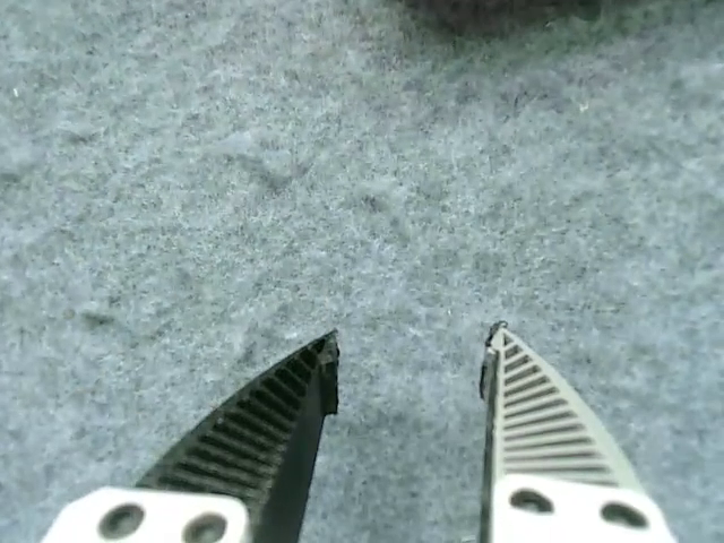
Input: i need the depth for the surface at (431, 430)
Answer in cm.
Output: 13.2
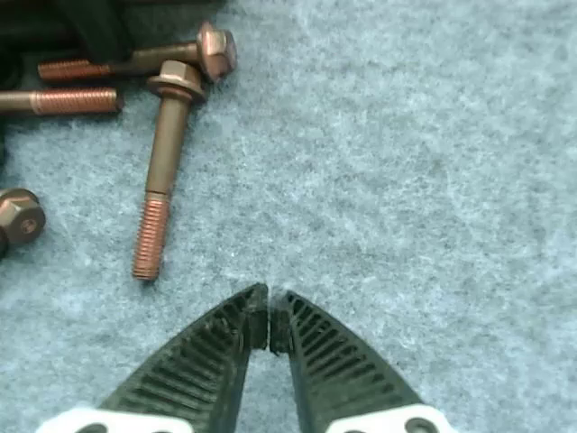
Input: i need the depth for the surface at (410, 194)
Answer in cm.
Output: 14.0
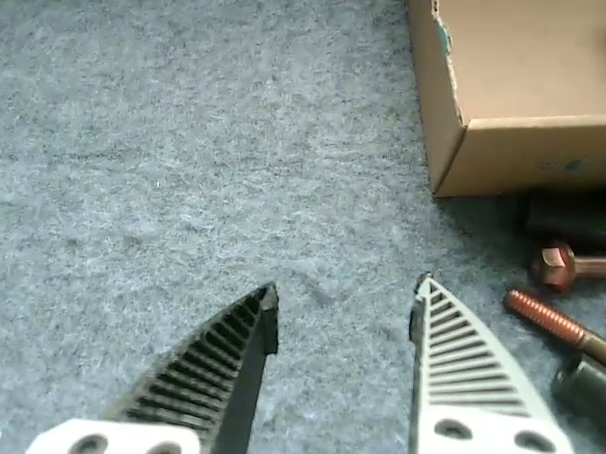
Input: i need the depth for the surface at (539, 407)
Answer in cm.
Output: 8.1
